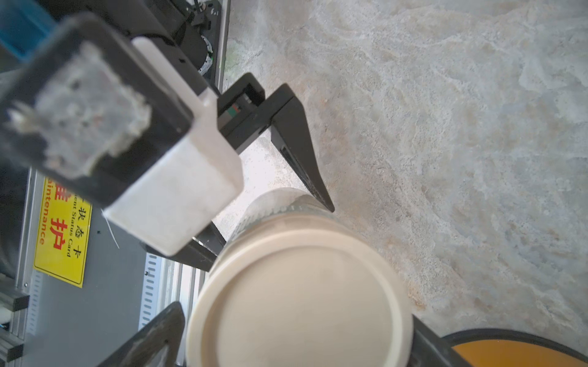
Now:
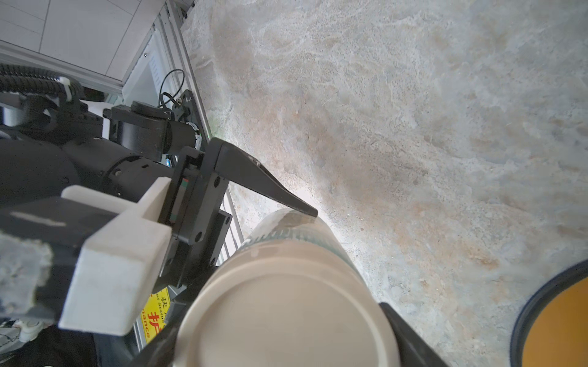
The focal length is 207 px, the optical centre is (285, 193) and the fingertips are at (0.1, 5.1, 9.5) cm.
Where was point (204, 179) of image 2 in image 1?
[257, 120]
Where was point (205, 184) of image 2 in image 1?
[256, 126]
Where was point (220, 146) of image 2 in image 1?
[291, 98]
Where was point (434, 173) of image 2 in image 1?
[415, 219]
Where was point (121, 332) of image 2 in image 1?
[170, 253]
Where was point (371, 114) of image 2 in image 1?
[390, 143]
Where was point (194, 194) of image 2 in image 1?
[239, 128]
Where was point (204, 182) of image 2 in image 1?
[256, 123]
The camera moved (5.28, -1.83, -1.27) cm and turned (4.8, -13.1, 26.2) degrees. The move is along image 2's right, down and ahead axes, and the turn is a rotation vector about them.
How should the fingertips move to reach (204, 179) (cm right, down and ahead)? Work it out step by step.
Match in image 1: (257, 120)
Lens distortion: small
Corrected for the turn = (257, 120) rotated by (-4.8, 13.1, -26.2) degrees = (279, 148)
Disparity in x = 279 − 204 = 75 px
Pixels from centre = 279 − 285 = -6 px
Depth = (focal length × move right − pixels from centre × move ahead) / disparity = (207 × 5.28 − (-6) × (-1.27)) / 75 = (1092.96 − 7.62) / 75 = 1085.34 / 75 = 14.5 cm
Right of the camera = (x − centre x) × depth / focal length = (204 − 285) × 14.5 / 207 = -5.7 cm
Down from the camera = (y − centre y) × depth / focal length = (179 − 193) × 14.5 / 207 = -1.0 cm
Offset = (right, down, depth) − fingertips = (-5.7, -1.0, 14.5) − (0.1, 5.1, 9.5) = (-5.8, -6.1, 5.0) cm
Between the fingers? no
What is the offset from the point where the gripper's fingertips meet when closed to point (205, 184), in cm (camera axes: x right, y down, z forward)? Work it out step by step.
Match in image 1: (256, 126)
Lens distortion: small
Corrected for the turn = (256, 126) rotated by (-4.8, 13.1, -26.2) degrees = (280, 154)
Disparity in x = 280 − 205 = 75 px
Pixels from centre = 280 − 285 = -5 px
Depth = (focal length × move right − pixels from centre × move ahead) / disparity = (207 × 5.28 − (-5) × (-1.27)) / 75 = (1092.96 − 6.35) / 75 = 1086.61 / 75 = 14.5 cm
Right of the camera = (x − centre x) × depth / focal length = (205 − 285) × 14.5 / 207 = -5.6 cm
Down from the camera = (y − centre y) × depth / focal length = (184 − 193) × 14.5 / 207 = -0.6 cm
Offset = (right, down, depth) − fingertips = (-5.6, -0.6, 14.5) − (0.1, 5.1, 9.5) = (-5.7, -5.7, 5.0) cm
Between the fingers? no
